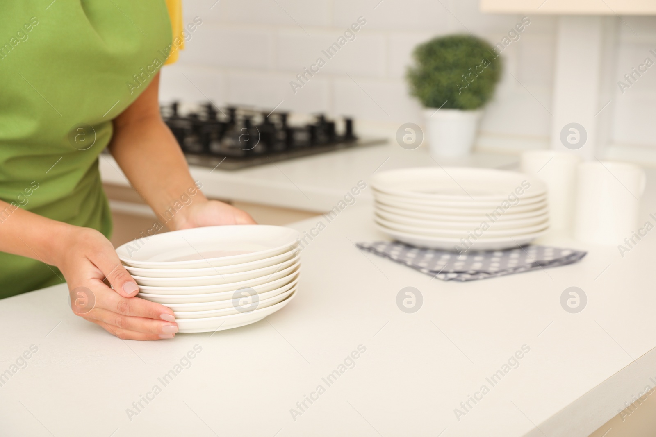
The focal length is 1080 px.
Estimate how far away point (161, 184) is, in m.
1.368
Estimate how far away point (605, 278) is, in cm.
124.2
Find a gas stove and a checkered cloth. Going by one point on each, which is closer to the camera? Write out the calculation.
Gas stove: at (255, 135), depth ~ 192.8 cm
Checkered cloth: at (473, 261), depth ~ 129.2 cm
Compare the depths: 129.2 < 192.8
Closer: checkered cloth
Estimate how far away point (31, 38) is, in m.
1.230
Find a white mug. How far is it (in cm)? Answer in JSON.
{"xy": [607, 201], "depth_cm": 134.7}
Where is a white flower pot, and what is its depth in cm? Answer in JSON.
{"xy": [451, 131], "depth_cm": 191.8}
